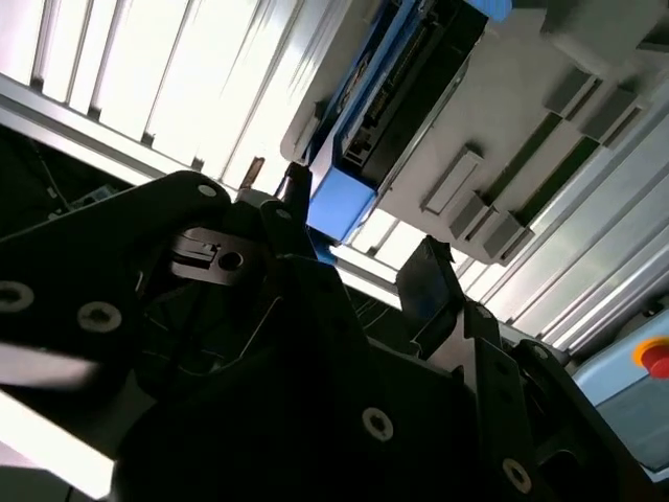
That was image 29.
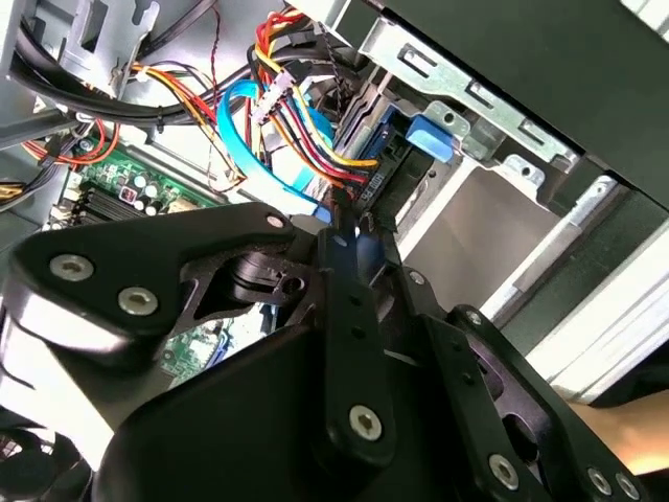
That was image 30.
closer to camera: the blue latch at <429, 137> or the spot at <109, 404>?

The spot at <109, 404>

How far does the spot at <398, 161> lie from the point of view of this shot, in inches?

6.0 in

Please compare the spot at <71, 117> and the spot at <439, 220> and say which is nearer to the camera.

The spot at <71, 117>

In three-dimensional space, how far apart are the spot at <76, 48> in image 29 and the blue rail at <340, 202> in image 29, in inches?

9.4 in

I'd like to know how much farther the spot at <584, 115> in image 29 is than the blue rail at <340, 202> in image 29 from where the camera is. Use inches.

5.0 in

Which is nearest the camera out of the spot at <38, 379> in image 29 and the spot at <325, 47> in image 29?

The spot at <38, 379> in image 29

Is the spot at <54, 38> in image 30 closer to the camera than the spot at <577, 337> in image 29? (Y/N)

Y

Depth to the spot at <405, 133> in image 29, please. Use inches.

5.9 in

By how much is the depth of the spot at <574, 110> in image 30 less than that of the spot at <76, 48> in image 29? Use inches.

5.7 in

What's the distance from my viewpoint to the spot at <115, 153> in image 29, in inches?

12.4 in

